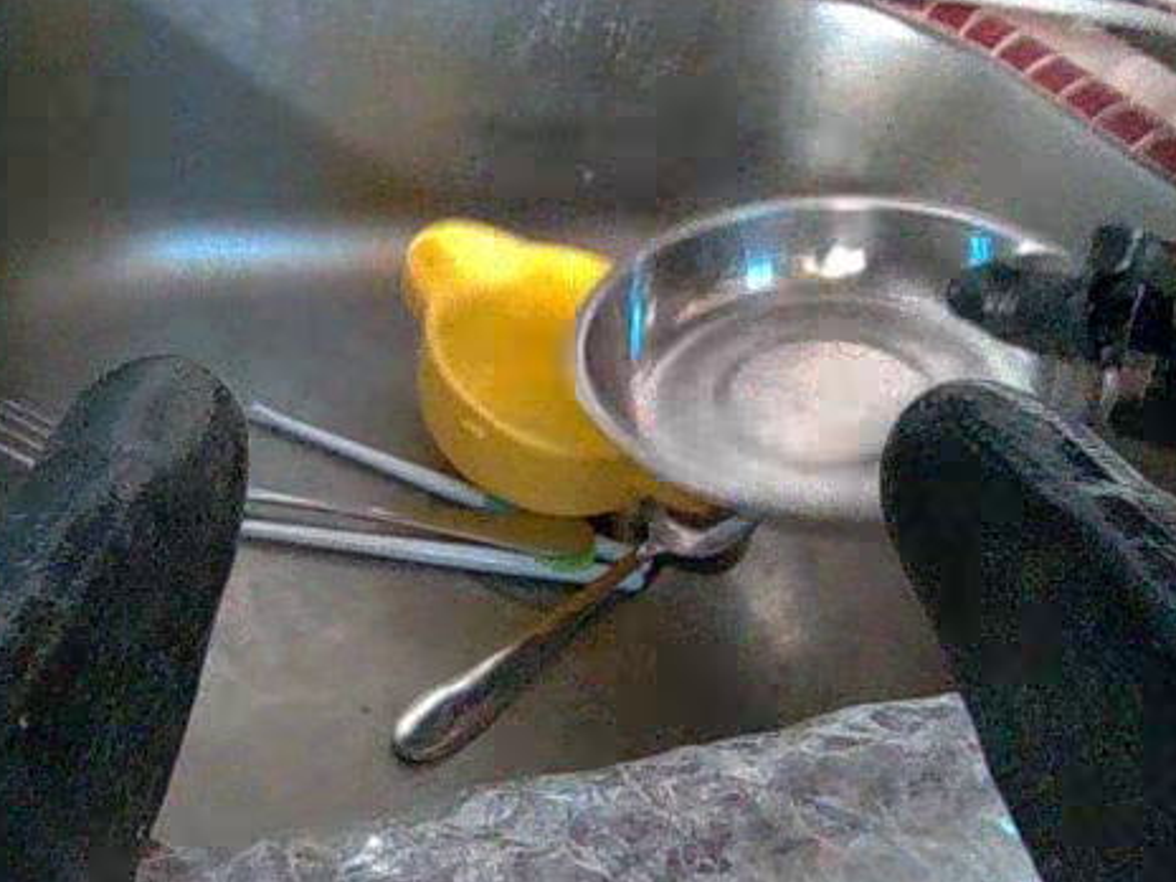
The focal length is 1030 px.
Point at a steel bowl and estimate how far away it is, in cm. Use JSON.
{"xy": [751, 358], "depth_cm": 32.5}
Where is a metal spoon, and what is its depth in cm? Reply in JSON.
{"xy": [462, 708], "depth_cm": 29.5}
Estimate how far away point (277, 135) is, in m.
0.385
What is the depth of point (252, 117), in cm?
37.6
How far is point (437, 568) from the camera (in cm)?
32.8
